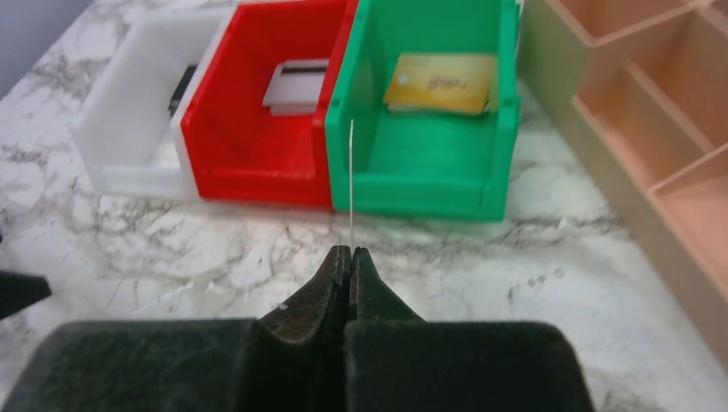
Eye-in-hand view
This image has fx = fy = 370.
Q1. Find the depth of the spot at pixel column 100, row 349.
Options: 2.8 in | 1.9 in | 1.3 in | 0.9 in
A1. 1.3 in

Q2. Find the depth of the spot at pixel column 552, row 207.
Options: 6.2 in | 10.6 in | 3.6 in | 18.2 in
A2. 10.6 in

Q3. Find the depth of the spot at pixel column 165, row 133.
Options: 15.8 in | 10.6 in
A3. 15.8 in

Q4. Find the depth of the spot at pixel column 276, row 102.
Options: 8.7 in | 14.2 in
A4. 14.2 in

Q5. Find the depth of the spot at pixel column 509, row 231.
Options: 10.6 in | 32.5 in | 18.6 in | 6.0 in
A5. 10.6 in

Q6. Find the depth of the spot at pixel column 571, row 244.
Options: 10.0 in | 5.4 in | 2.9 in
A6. 10.0 in

